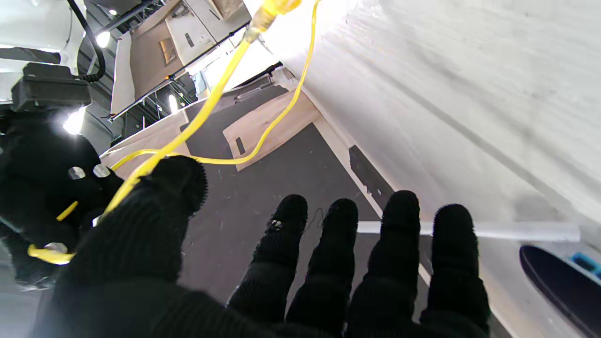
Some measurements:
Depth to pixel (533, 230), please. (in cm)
19.3 centimeters
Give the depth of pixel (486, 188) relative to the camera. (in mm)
258 millimeters
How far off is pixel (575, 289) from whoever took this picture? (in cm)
19.6 centimeters
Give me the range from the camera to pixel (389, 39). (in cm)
24.9 centimeters
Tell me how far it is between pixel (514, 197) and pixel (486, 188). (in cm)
3.1 centimeters
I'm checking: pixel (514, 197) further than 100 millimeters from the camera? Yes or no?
yes
